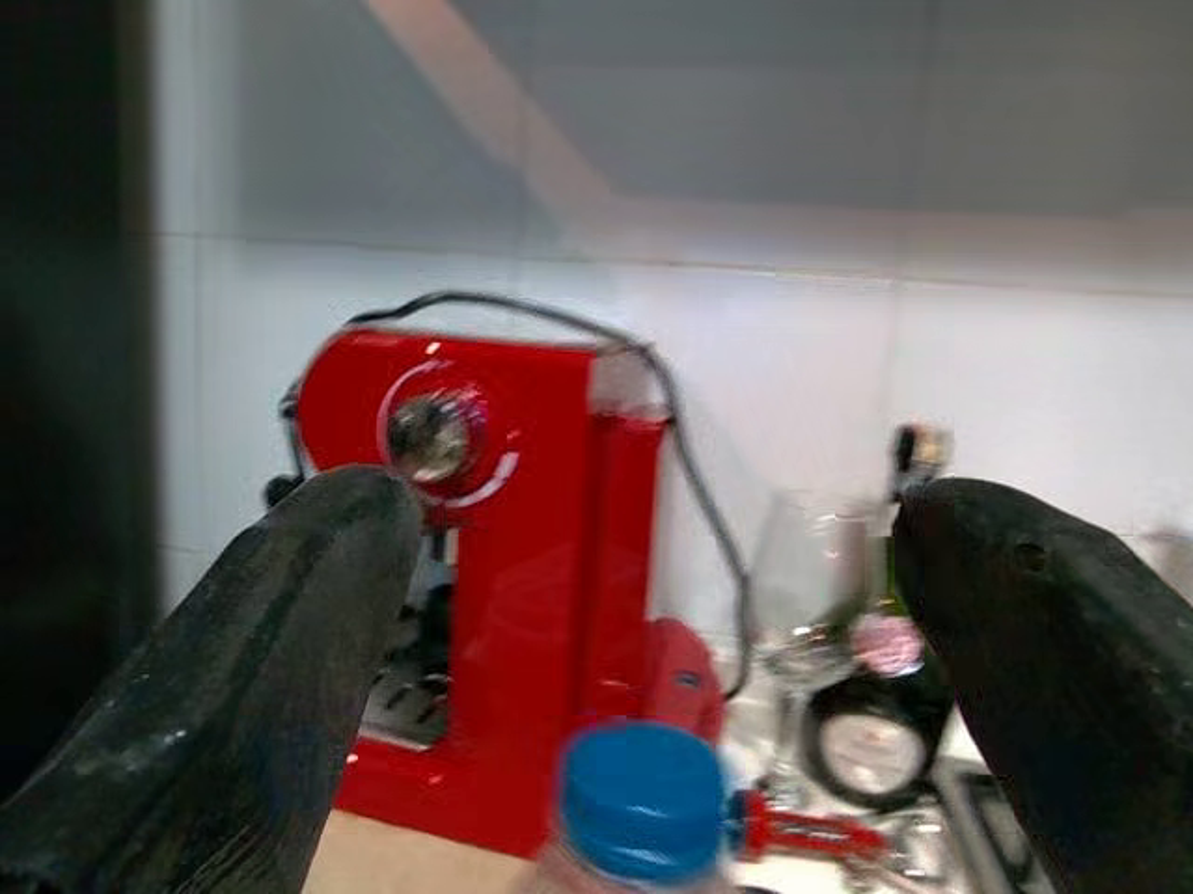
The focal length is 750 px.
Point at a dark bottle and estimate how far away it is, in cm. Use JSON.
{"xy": [878, 717], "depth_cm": 44.2}
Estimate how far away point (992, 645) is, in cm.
7.9
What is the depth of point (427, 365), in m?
0.390
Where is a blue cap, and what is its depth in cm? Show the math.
Pixel: (642, 796)
Endpoints: (555, 796), (728, 812)
Size in the image = sqrt((728 - 555)**2 + (812 - 796)**2) = 174 px
Physical size ~ 3.1 cm
Depth = focal length * physical size / size in the image = 750 * 3.1 / 174 = 13.4 cm
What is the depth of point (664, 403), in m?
0.574
